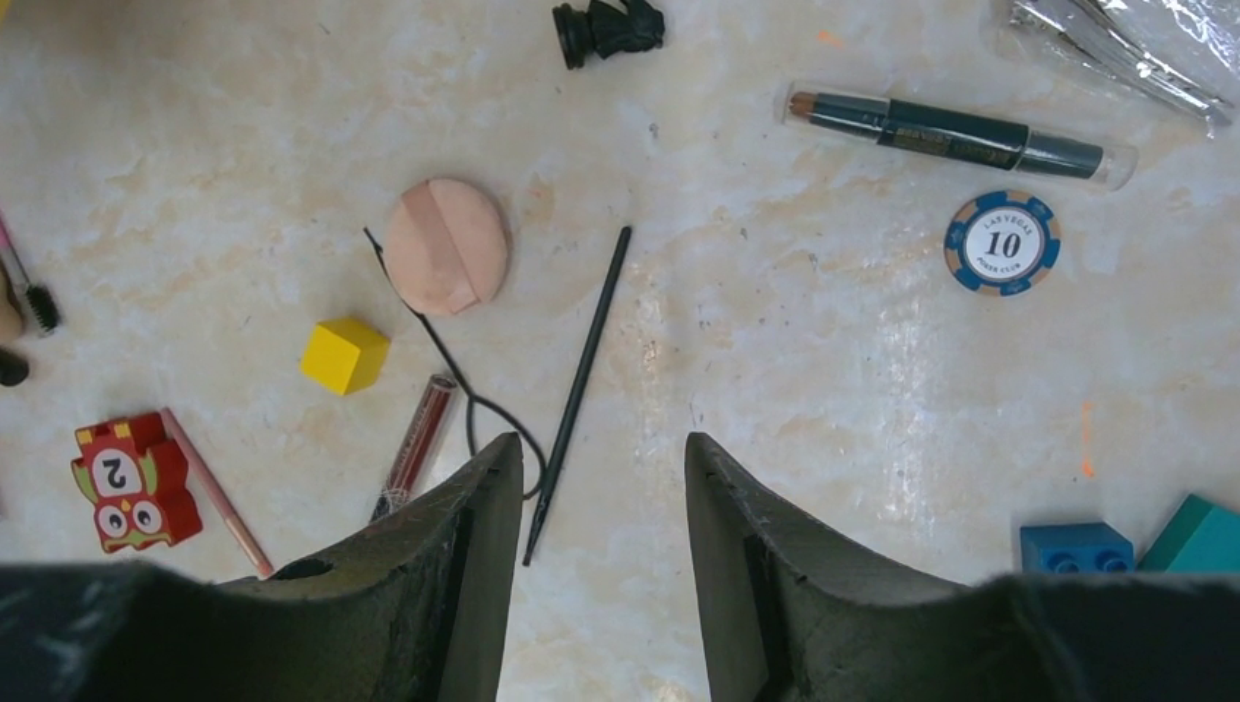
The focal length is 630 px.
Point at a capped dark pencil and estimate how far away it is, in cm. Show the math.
Location: (951, 136)
Edge pixels: (785, 101), (1130, 170)
Apparent span = √((1130 - 785)² + (170 - 101)²) = 352 px
Physical span ≈ 12.6 cm
Distance = focal length · physical span / apparent span = 630 · 12.6 / 352 = 22.6 cm
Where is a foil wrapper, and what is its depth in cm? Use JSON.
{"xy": [1126, 37], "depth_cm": 22.0}
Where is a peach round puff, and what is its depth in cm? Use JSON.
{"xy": [448, 246], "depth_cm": 27.5}
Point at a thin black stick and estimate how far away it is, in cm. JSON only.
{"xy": [584, 380], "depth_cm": 28.3}
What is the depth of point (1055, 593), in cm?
3.3
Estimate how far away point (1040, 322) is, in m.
0.24
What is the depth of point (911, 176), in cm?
24.5
